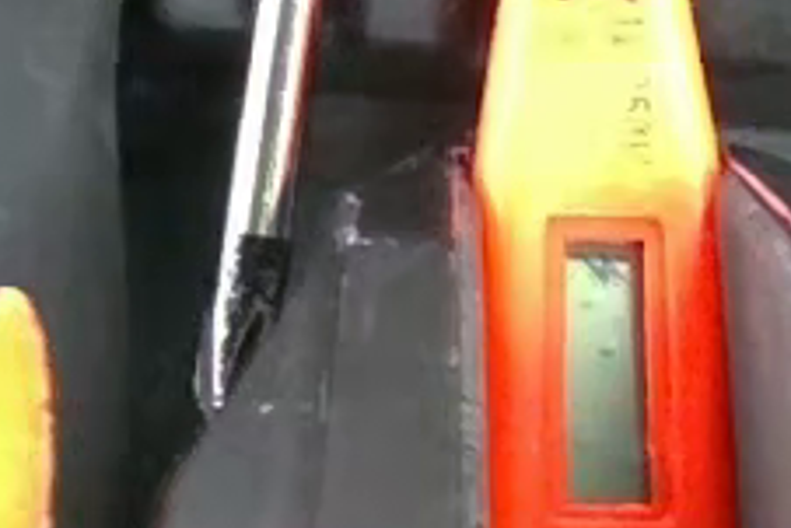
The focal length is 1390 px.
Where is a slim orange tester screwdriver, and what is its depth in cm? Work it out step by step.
Position in the image: (603, 333)
Opposite edges: (477, 192), (715, 192)
Span in pixels = 715 − 477 = 238 px
Real span ≈ 1.6 cm
Depth = focal length × real span ÷ span in pixels = 1390 × 1.6 ÷ 238 = 9.3 cm
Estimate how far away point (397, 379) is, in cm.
7.0
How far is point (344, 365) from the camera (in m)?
0.071
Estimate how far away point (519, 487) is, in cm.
8.3
